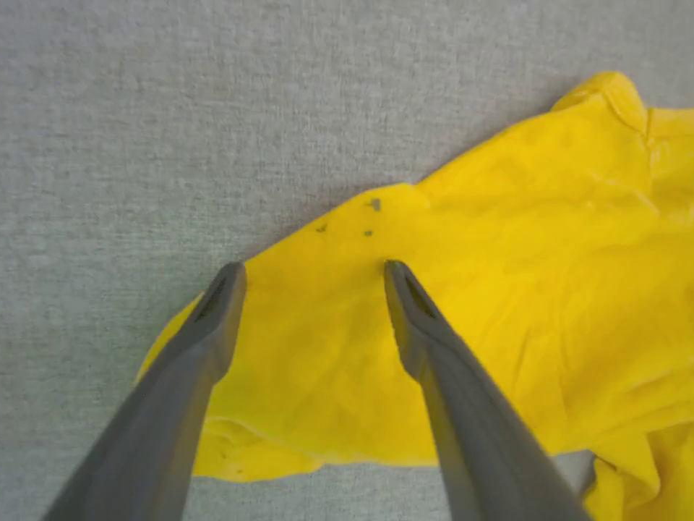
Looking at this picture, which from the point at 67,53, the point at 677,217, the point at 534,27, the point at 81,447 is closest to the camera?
the point at 67,53

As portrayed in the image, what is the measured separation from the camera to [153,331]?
0.10 meters

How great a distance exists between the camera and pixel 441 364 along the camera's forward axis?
0.08 meters

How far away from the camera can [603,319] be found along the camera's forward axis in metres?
0.15

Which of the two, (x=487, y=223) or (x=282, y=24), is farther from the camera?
(x=487, y=223)

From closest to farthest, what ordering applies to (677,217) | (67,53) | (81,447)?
(67,53) → (81,447) → (677,217)

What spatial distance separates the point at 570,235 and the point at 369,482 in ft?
0.39

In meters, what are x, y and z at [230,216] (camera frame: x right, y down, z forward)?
(-0.036, -0.014, 0.105)

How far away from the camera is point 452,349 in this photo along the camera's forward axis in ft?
0.26

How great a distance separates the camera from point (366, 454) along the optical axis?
0.12m

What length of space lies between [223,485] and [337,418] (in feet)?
0.17

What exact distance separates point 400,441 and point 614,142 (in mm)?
129

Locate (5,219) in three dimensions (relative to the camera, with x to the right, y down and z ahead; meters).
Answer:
(-0.097, -0.011, 0.087)

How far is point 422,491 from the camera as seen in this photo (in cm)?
15.2

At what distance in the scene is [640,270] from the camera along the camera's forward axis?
0.15 meters

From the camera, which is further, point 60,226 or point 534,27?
point 534,27

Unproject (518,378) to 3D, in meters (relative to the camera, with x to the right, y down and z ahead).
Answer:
(0.066, 0.045, 0.147)

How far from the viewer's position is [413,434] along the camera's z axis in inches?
4.85

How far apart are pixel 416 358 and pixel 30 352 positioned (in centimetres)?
11.2

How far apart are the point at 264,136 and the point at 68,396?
0.10m

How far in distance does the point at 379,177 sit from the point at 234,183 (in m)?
0.05

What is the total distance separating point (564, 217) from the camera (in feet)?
0.44

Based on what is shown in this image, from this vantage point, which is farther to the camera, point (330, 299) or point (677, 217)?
point (677, 217)
